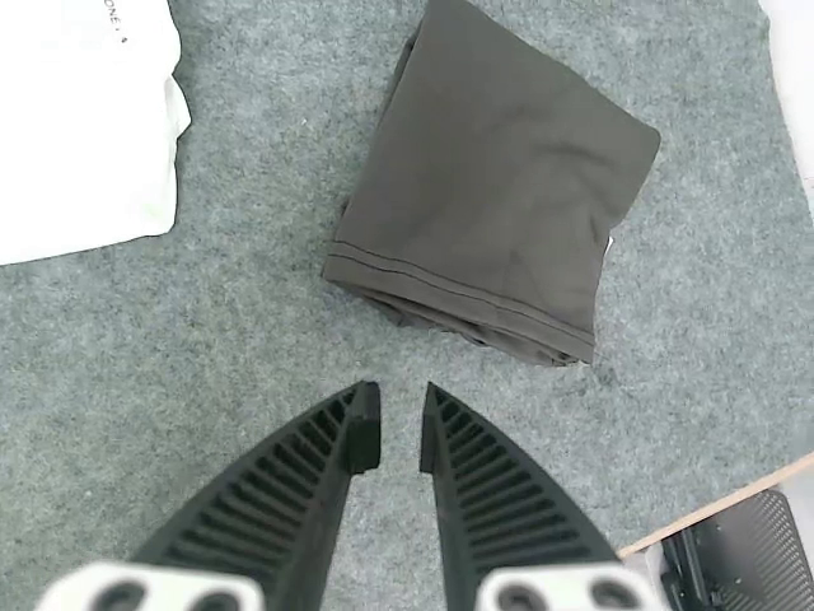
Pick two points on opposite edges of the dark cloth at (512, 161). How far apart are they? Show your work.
True size ≈ 16.4 cm
Opposite edges: (451, 329), (551, 58)
Size in pixels = √((551 − 451)² + (329 − 58)²) = 289 px
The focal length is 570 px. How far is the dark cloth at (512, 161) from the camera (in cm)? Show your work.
Depth = focal length × true size / size in pixels = 570 × 16.4 / 289 = 32.3 cm
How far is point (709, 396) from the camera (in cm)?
36.0
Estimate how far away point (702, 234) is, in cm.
36.4
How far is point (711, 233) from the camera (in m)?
0.366
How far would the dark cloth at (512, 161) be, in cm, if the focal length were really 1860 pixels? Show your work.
Depth = focal length × true size / size in pixels = 1860 × 16.4 / 289 = 105.6 cm
